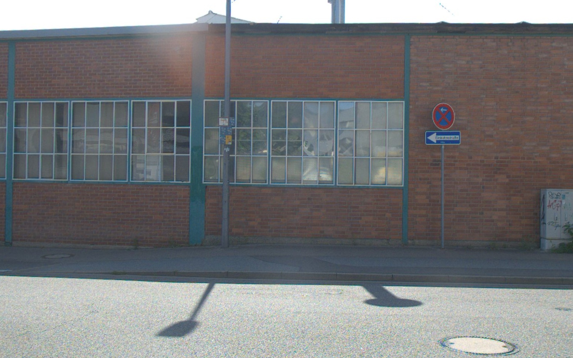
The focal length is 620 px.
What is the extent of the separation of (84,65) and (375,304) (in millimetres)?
10561

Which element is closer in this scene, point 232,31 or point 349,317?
point 349,317

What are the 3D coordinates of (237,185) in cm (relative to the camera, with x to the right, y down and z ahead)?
(-119, 16, 1497)

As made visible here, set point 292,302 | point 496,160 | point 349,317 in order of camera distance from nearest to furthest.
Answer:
1. point 349,317
2. point 292,302
3. point 496,160

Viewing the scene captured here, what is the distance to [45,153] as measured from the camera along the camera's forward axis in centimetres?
1626

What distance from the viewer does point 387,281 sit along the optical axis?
35.8 feet

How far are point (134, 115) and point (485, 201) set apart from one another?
348 inches

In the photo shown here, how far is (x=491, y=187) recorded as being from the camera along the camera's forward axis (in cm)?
1460

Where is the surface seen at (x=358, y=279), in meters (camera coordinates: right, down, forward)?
(1.30, 1.72, 11.08)

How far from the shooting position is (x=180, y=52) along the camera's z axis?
14980 mm

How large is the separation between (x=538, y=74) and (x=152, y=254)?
9.94 meters

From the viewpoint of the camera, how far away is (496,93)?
47.9ft

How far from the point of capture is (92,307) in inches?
322

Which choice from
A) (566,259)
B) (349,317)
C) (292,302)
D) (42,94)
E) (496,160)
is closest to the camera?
(349,317)

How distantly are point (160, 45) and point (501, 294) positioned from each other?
9877 millimetres

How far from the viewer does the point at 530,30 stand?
14.3 meters

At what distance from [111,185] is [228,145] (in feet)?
10.9

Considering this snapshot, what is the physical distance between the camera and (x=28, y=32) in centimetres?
1585

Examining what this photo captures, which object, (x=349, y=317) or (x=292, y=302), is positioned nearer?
(x=349, y=317)

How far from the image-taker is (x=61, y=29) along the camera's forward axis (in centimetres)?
1566

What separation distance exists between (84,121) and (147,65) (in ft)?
7.46

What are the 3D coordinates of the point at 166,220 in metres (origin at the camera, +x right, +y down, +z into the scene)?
(-2.96, 0.97, 15.27)

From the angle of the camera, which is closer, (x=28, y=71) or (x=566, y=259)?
(x=566, y=259)
